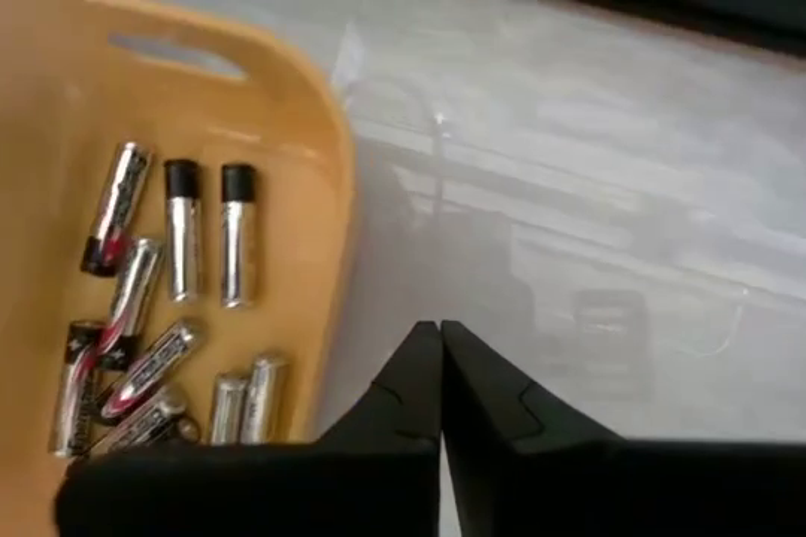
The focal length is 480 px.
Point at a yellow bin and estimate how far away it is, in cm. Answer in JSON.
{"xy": [27, 67], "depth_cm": 11.9}
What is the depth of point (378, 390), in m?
0.072
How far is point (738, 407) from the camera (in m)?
0.134
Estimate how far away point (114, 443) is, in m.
0.148
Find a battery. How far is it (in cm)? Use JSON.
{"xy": [106, 240], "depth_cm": 14.2}
